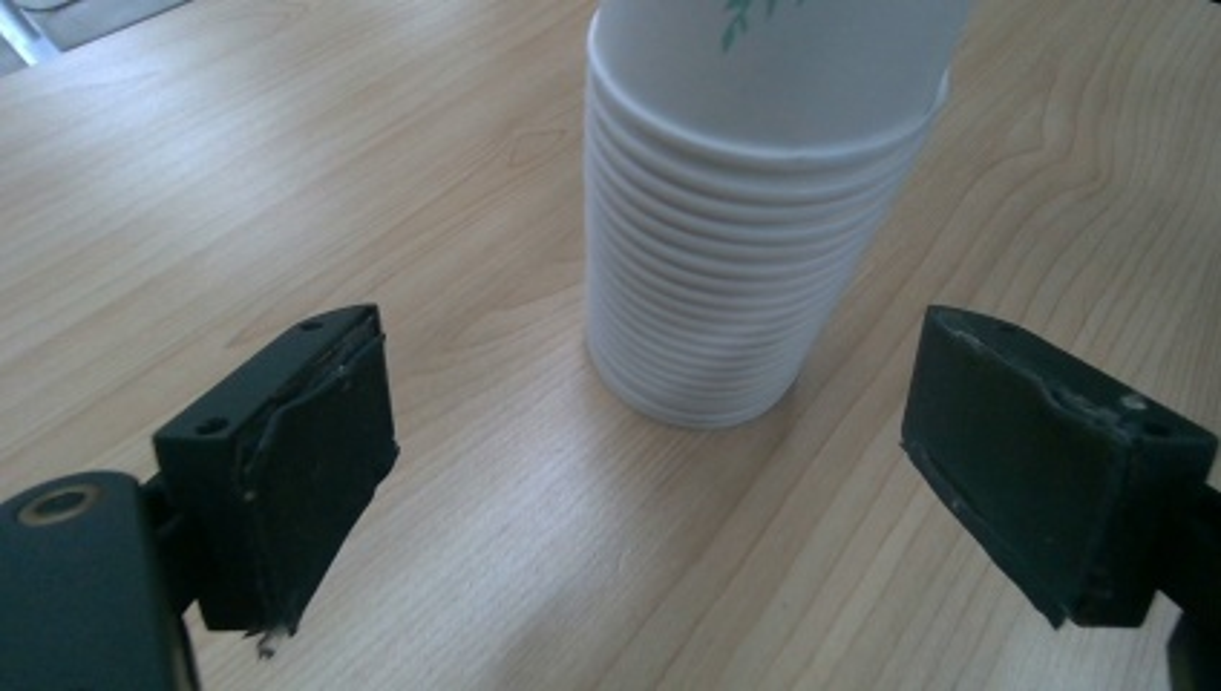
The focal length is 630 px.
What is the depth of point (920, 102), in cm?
11.1
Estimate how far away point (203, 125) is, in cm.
27.0
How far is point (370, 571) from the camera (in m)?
0.17
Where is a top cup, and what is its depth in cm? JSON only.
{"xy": [781, 76], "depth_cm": 9.9}
